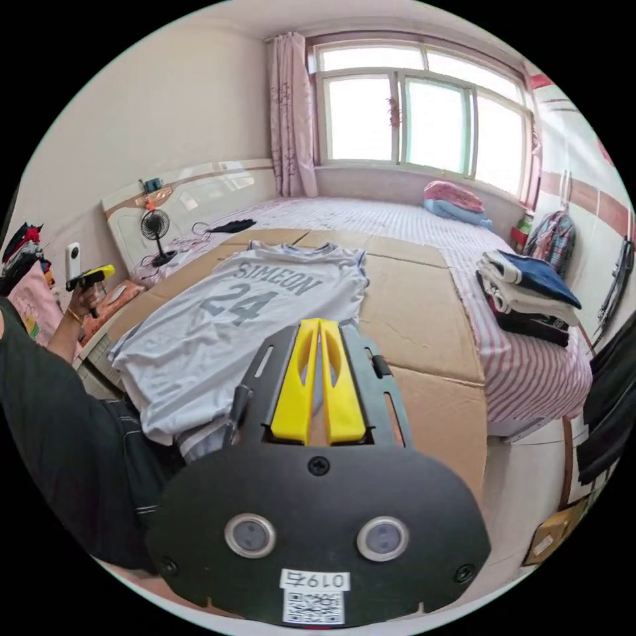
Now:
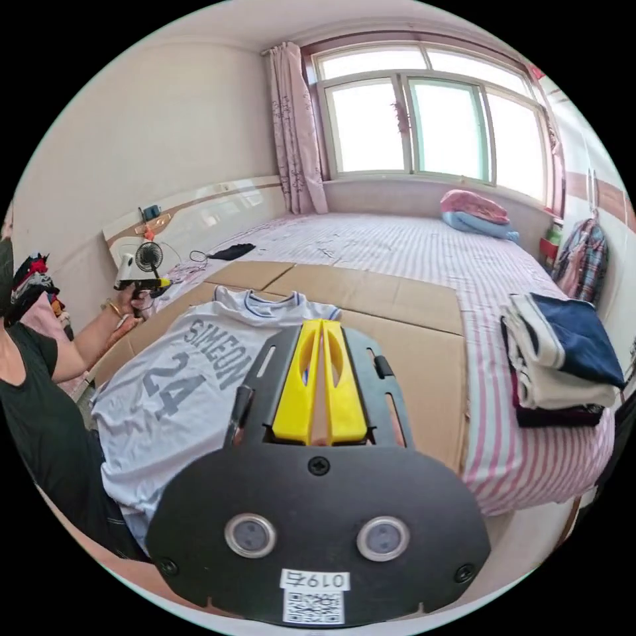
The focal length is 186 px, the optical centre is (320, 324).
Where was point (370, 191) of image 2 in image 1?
[358, 178]
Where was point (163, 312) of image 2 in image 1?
[181, 271]
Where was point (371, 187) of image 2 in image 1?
[359, 175]
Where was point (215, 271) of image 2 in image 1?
[225, 240]
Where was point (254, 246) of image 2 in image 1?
[255, 222]
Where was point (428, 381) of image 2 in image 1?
[438, 293]
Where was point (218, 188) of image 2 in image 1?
[216, 166]
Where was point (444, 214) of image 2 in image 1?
[426, 202]
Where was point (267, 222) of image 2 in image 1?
[259, 203]
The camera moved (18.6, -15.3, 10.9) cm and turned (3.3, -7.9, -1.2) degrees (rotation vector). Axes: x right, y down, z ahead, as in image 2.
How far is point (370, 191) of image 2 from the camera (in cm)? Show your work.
Same point in image 1: (358, 178)
Lens distortion: too large to triangulate
Depth by eye ≈ 164.5 cm
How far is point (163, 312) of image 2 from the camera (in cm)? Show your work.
Same point in image 1: (181, 271)
Lens distortion: too large to triangulate
Depth by eye ≈ 65.9 cm
